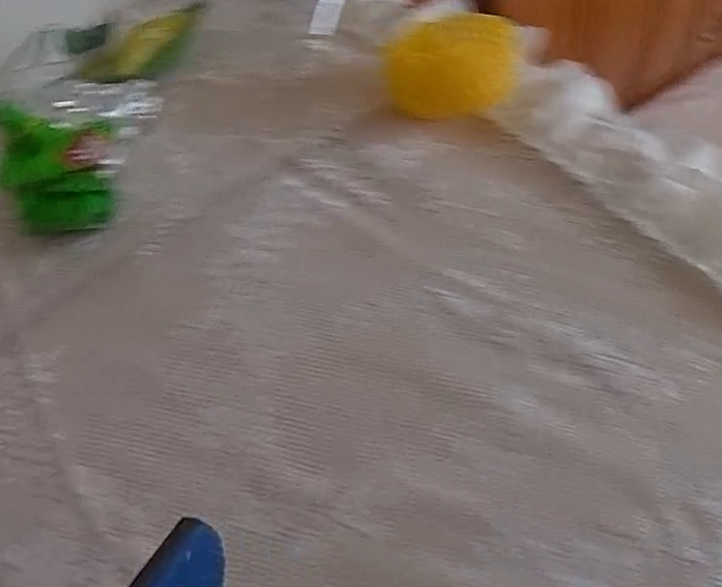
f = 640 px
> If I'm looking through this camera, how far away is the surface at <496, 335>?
28.1 centimetres
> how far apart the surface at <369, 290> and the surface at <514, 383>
7.9 centimetres
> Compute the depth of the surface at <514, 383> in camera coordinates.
26.6 centimetres
